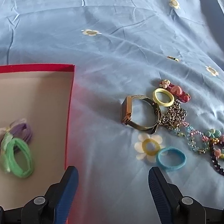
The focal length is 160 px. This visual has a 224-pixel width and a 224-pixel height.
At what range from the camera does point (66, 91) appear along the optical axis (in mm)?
236

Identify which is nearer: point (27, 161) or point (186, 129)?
point (27, 161)

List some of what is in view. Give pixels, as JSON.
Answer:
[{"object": "green hair tie", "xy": [18, 157]}, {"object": "purple hair tie", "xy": [22, 129]}, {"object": "red box", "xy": [68, 125]}]

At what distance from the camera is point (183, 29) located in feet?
1.51

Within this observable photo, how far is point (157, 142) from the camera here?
206mm

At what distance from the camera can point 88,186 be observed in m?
0.15

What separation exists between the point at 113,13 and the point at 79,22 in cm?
10.4

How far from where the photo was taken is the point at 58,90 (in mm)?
236

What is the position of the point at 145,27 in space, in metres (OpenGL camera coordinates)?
(0.097, 0.250, -0.417)

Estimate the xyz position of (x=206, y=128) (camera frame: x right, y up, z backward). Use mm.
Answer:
(158, -23, -232)

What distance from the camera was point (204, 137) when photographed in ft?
0.71

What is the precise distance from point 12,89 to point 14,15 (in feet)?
0.88

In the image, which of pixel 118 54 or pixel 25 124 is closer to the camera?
pixel 25 124

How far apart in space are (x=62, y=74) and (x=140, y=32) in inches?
10.51

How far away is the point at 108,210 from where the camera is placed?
0.449ft

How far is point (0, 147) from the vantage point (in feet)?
0.50

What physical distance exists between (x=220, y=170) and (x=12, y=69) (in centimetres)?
36.7

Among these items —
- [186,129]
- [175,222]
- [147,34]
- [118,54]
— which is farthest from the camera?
[147,34]
